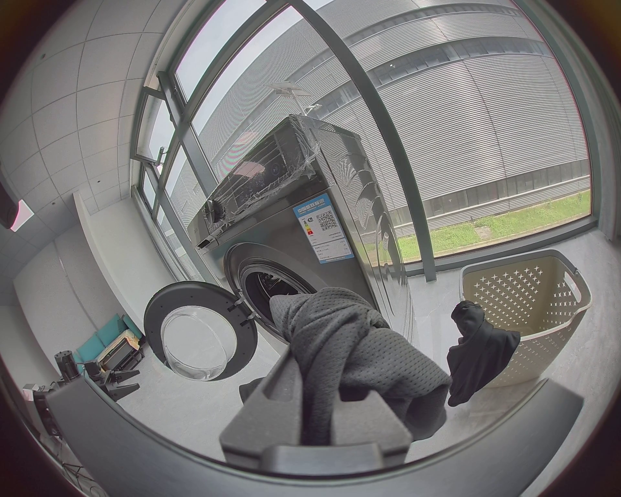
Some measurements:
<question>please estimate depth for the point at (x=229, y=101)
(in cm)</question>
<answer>98.1 centimeters</answer>
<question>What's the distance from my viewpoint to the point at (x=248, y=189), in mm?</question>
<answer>288 millimeters</answer>
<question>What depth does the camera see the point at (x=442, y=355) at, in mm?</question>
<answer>481 millimeters</answer>
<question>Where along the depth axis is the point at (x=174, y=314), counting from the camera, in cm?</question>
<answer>47.5 centimeters</answer>
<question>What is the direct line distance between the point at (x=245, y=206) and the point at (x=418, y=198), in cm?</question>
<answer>76.4 centimeters</answer>
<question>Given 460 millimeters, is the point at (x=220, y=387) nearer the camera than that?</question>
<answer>no</answer>
